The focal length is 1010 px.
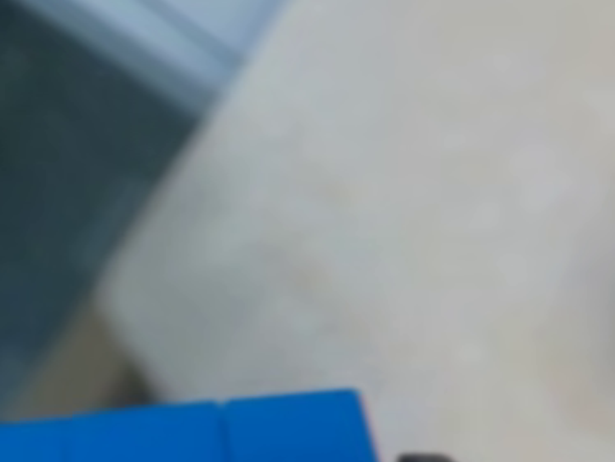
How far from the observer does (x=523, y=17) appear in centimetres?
45.7

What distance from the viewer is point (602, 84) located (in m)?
0.413

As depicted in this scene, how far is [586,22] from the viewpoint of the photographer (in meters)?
0.429

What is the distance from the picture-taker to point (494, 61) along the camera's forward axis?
46.5 centimetres

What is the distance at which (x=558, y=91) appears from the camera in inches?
16.93

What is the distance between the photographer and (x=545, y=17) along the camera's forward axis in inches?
17.61
